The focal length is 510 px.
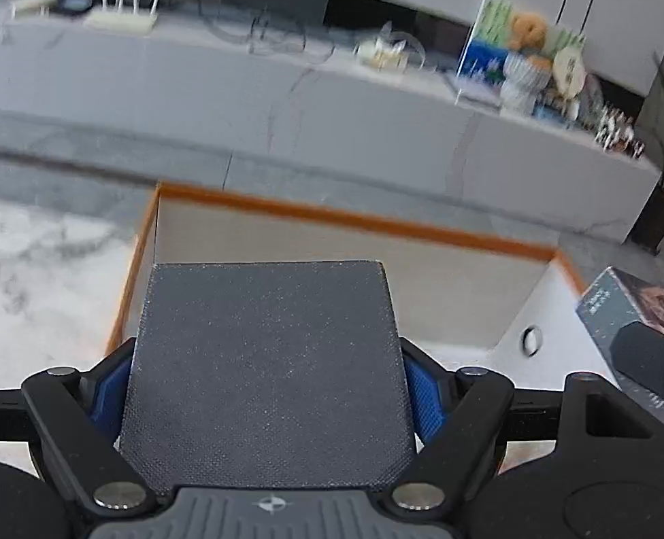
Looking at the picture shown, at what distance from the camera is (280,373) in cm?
11.4

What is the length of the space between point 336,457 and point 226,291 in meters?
0.05

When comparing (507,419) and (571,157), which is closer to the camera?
(507,419)

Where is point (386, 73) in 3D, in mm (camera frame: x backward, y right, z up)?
(-1368, 161, 552)

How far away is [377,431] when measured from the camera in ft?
0.34

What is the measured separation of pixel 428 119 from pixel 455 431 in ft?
4.65

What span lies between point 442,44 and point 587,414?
1.62 meters

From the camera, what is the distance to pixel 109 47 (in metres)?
1.15

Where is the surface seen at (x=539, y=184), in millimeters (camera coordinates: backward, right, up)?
(-1582, 695, 269)

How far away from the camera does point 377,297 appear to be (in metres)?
0.13

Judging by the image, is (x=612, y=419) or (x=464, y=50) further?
(x=464, y=50)

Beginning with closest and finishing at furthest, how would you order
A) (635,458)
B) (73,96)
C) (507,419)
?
1. (635,458)
2. (507,419)
3. (73,96)

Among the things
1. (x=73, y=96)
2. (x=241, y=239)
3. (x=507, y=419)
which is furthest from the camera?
(x=73, y=96)

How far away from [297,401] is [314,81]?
1.31 meters

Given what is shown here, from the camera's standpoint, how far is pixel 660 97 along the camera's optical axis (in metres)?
1.64

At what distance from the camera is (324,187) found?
4.886 feet

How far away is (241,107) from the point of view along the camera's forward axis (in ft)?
4.33

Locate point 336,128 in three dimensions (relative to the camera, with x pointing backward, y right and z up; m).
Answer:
(-1.385, 0.016, 0.393)

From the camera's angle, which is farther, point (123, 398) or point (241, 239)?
point (241, 239)

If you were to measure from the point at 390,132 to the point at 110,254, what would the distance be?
45.19 inches

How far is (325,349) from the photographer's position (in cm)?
11.9

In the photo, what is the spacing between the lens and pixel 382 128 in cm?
140.0

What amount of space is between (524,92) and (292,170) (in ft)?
2.70
